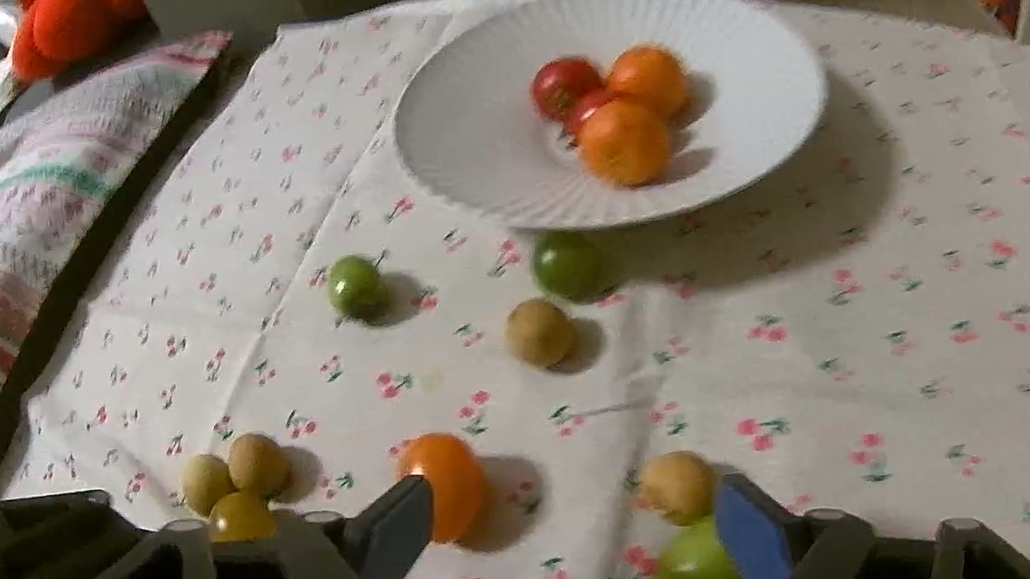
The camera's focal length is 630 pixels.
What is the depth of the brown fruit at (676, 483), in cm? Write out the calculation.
Actual size ≈ 2.3 cm
Opposite edges: (676, 451), (676, 523)
Size in the image = 523 − 451 = 72 px
Distance from the camera = focal length × actual size / size in the image = 630 × 2.3 / 72 = 20.1 cm
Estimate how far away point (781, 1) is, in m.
1.008
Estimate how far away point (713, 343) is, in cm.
24.1
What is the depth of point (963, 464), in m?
0.191
